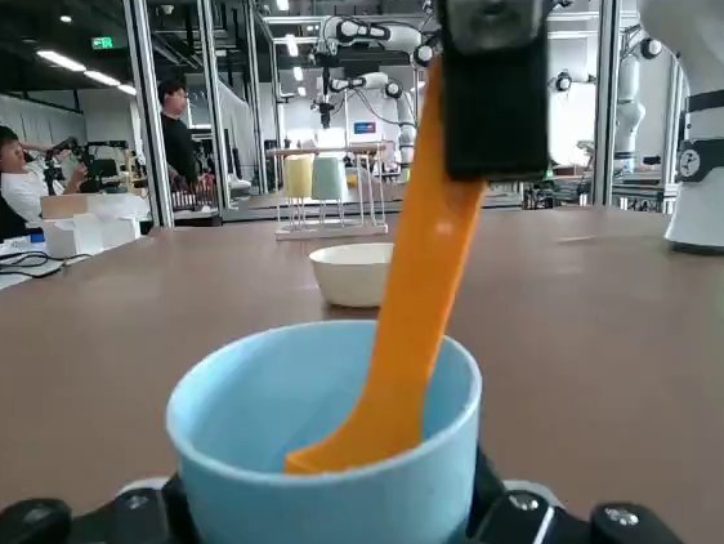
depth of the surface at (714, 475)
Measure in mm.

207 millimeters, roughly.

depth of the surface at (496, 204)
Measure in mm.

2000 millimeters, roughly.

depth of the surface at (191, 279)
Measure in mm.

665 millimeters, roughly.

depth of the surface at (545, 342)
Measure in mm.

372 millimeters, roughly.

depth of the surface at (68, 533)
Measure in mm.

100 millimeters, roughly.

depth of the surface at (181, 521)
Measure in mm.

109 millimeters, roughly.

